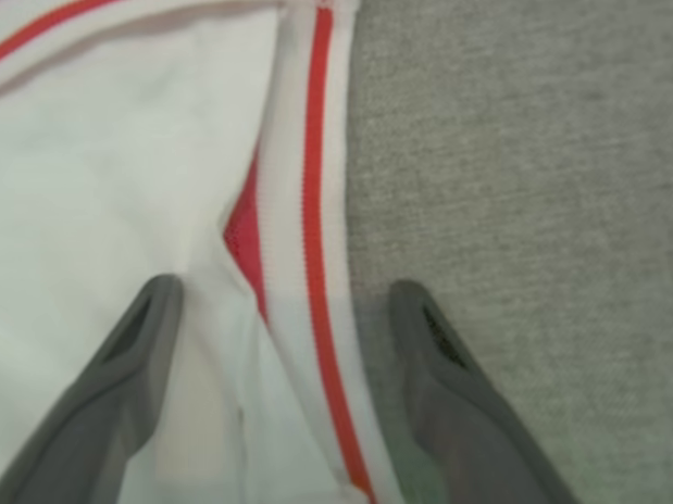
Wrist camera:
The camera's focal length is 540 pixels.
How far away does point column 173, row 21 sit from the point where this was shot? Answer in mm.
~99 mm

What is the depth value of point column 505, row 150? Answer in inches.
~4.1 in

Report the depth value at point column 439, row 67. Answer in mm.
~106 mm

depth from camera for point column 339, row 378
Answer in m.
~0.097 m

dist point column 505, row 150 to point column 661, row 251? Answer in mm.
~33 mm

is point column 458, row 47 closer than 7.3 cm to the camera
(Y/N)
N

